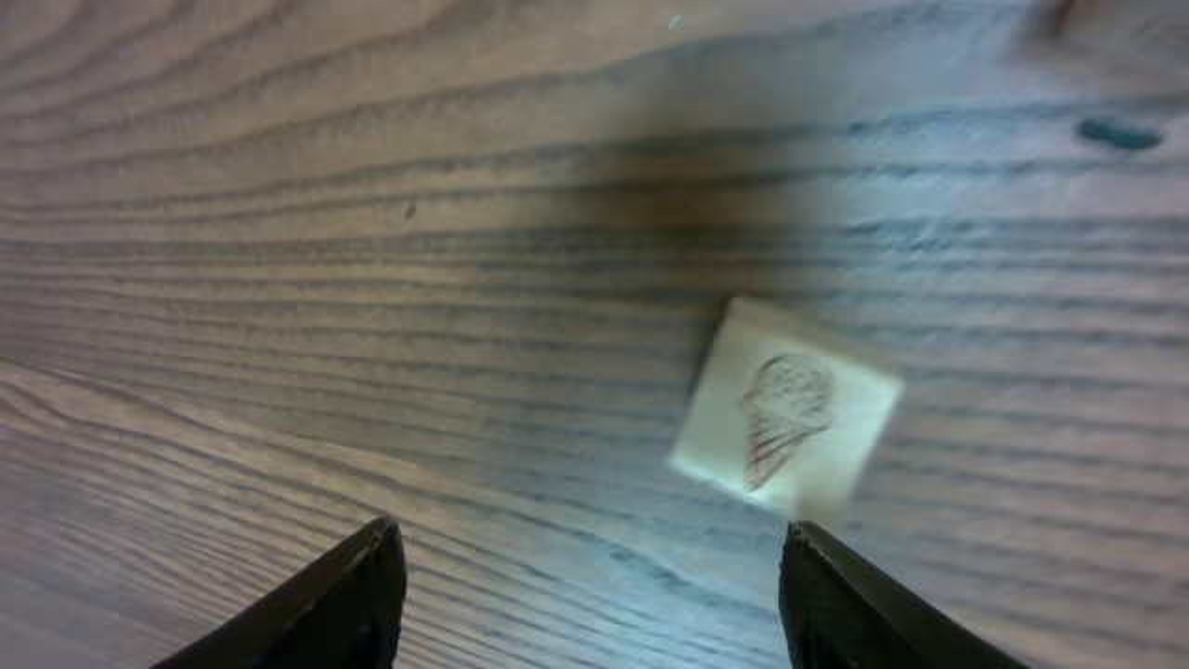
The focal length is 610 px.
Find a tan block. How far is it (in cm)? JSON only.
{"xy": [794, 396], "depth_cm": 10.0}
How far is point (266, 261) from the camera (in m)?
0.16
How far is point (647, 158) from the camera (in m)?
0.13
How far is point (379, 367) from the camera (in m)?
0.16
